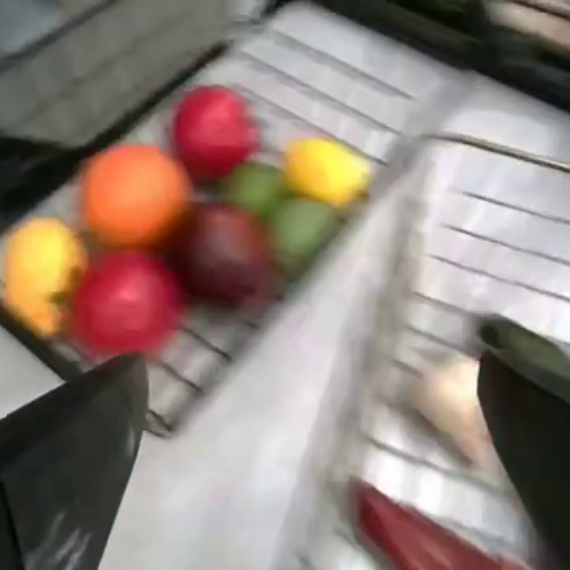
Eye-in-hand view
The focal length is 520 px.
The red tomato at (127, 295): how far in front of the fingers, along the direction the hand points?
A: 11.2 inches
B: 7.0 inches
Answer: B
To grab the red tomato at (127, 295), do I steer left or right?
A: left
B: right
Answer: A
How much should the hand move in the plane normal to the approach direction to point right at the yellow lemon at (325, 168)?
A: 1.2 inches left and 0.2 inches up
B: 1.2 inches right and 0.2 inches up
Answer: B
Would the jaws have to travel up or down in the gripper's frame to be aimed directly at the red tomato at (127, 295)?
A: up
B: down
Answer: B
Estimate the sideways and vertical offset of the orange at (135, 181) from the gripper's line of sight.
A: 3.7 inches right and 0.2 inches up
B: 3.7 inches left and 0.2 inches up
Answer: B
